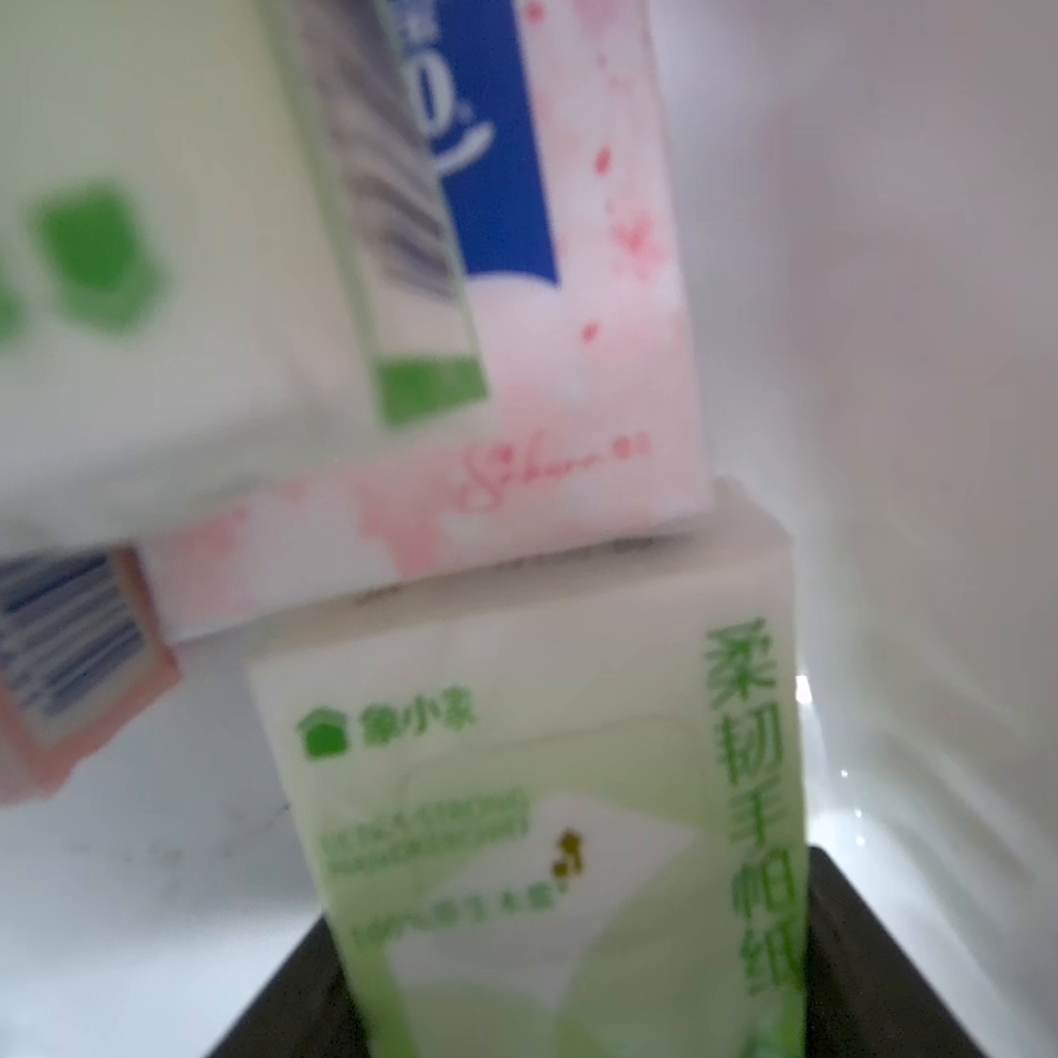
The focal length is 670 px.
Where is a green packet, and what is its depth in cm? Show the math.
Location: (536, 723)
Opposite edges: (295, 818), (800, 792)
Apparent size = √((800 − 295)² + (818 − 792)²) = 506 px
True size ≈ 4.9 cm
Distance = focal length × true size / apparent size = 670 × 4.9 / 506 = 6.5 cm
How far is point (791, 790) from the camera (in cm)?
6.7
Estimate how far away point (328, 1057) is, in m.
0.065
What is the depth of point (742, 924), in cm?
7.0
